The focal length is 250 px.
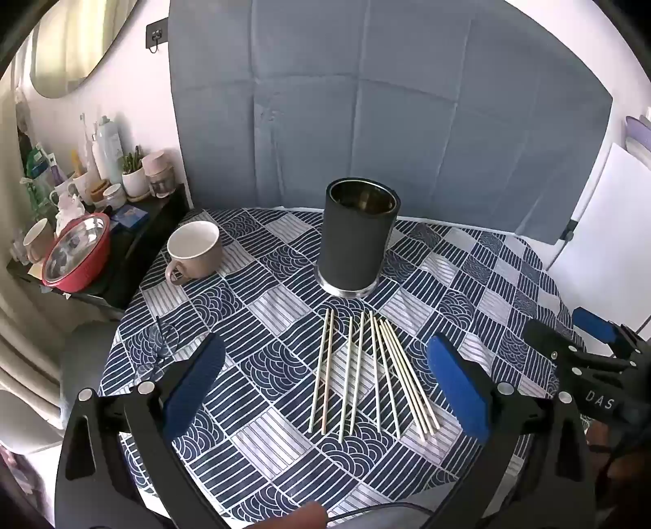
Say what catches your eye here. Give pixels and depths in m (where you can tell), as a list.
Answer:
- grey cloth backdrop [365,122]: 0.430 m
- blue-and-white patterned tablecloth [261,309]: 0.388 m
- tall dark cylindrical holder [358,236]: 0.338 m
- red bowl [77,256]
- beige mug [195,252]
- dark side shelf [134,239]: 0.382 m

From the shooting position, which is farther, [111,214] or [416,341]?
[111,214]

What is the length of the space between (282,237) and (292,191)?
116mm

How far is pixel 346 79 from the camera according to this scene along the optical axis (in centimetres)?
36.8

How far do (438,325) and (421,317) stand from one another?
0.034 metres

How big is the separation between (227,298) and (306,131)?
35.2 centimetres

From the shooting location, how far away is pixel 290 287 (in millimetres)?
426

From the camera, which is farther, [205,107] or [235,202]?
[235,202]

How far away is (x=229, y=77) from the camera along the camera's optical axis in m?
0.359

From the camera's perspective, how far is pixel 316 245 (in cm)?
50.5

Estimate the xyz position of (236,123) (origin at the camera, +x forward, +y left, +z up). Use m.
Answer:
(0.433, 0.182, 0.292)

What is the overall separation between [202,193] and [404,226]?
0.505 metres

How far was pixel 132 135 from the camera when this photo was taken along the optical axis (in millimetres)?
416

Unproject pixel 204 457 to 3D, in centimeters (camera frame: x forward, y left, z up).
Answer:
(21.5, 14.9, -23.9)

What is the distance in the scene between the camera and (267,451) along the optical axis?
0.238 meters

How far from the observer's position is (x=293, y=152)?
0.484m

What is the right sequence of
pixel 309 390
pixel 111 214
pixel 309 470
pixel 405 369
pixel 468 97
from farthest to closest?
pixel 111 214
pixel 468 97
pixel 405 369
pixel 309 390
pixel 309 470

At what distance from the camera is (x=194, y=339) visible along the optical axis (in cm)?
33.3
